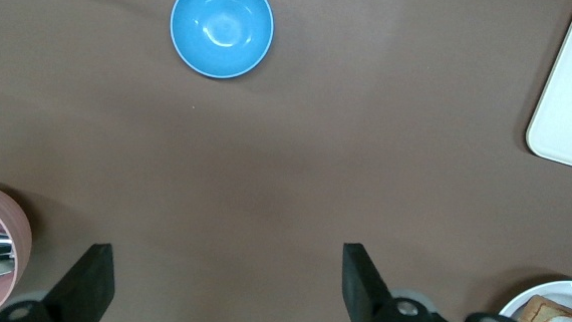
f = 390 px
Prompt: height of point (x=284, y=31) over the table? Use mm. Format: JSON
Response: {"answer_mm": 0}

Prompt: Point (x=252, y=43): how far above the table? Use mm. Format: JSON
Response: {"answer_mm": 20}

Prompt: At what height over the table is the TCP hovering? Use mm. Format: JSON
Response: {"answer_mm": 411}

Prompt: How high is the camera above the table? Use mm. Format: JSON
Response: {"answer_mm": 565}

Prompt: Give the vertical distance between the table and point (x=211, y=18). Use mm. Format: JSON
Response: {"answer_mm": 17}

